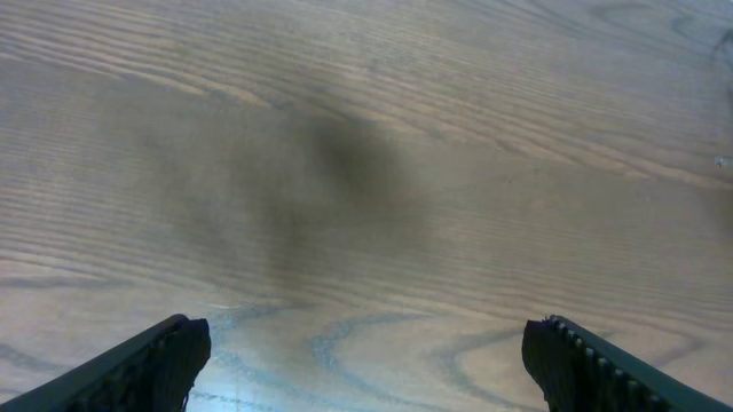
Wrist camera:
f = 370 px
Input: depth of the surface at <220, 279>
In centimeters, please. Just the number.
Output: 30.7
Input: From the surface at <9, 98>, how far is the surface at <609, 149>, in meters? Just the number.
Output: 0.609
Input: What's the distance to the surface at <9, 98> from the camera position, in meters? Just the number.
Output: 0.318
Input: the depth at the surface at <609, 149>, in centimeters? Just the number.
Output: 43.9
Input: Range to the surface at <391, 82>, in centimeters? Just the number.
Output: 40.4
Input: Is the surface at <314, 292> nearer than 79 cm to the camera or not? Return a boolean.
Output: True
